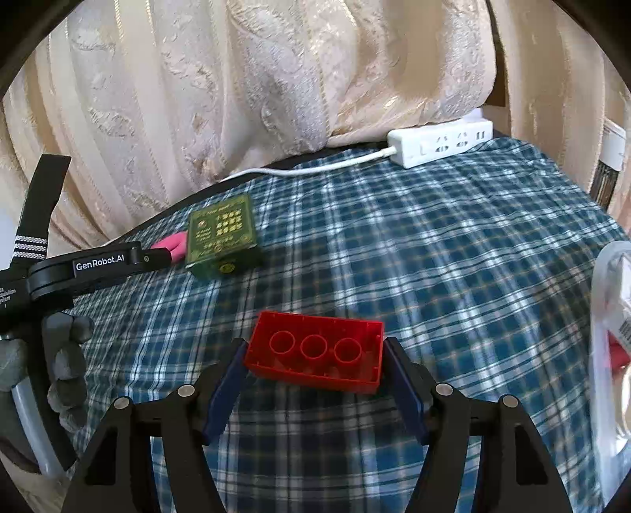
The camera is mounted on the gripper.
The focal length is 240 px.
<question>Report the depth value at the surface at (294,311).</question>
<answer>approx. 16.7 cm</answer>
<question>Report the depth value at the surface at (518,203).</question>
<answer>approx. 17.5 cm</answer>
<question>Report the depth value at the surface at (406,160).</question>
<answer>approx. 25.4 cm</answer>
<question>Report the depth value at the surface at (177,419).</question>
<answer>approx. 5.8 cm</answer>
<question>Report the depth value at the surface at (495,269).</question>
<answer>approx. 14.0 cm</answer>
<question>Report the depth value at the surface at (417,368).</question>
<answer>approx. 8.8 cm</answer>
